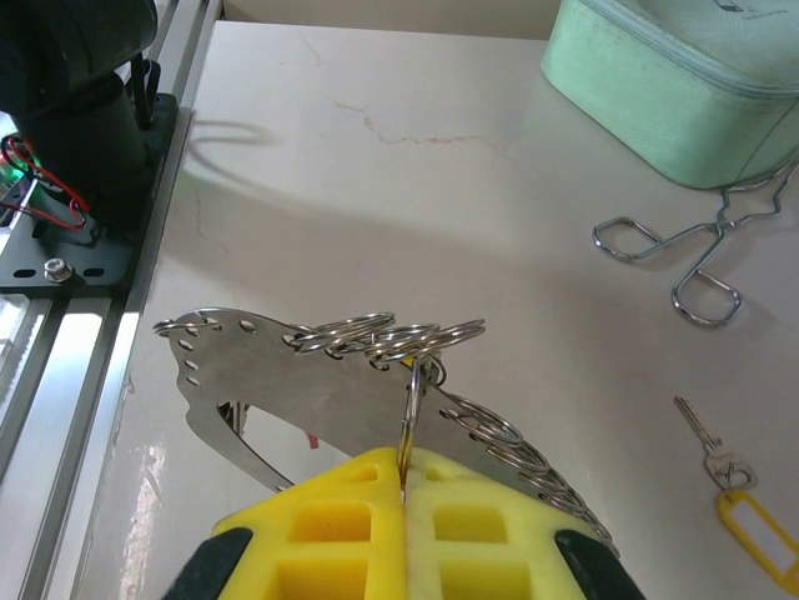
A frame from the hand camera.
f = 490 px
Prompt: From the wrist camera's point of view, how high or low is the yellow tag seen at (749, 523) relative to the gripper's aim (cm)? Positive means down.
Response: 12.5

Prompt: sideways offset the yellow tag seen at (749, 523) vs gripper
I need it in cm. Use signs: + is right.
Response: 16.5

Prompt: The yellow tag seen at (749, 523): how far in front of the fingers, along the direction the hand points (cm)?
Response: 9.1

